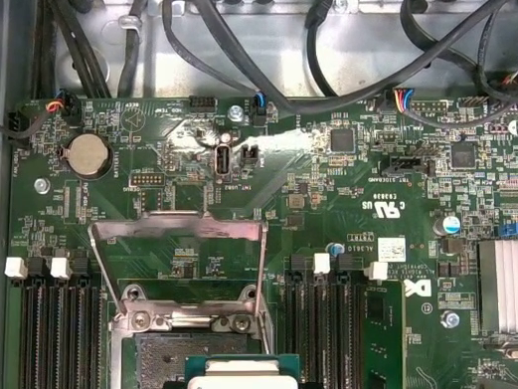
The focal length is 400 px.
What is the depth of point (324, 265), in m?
0.168
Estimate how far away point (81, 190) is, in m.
0.192
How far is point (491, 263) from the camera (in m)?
0.176
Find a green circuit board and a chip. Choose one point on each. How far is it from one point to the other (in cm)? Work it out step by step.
Green circuit board: pixel (365, 179), depth ≈ 18.9 cm
Chip: pixel (462, 151), depth ≈ 18.8 cm
Gap across the image ≈ 4.9 cm
Depth gap = 18.9 − 18.8 = 0.1 cm
Straight-line distance = √(gap across the image² + depth gap²) = √(4.9² + 0.1²) = 4.9 cm
